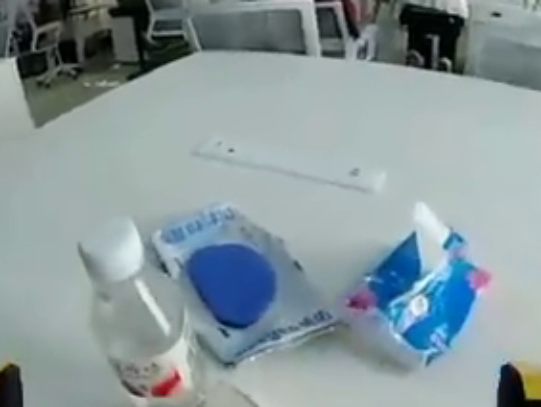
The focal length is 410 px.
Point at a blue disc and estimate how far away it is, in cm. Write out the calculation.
Location: (231, 277)
Opposite edges: (203, 302), (264, 258)
Size in the image = sqrt((264 - 203)**2 + (302 - 258)**2) = 75 px
Actual size ~ 7.7 cm
Distance = focal length * actual size / size in the image = 410 * 7.7 / 75 = 42.1 cm
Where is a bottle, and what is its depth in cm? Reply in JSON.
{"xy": [137, 315], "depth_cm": 20.5}
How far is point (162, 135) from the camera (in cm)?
73.6
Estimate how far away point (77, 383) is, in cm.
31.3
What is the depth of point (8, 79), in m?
2.02
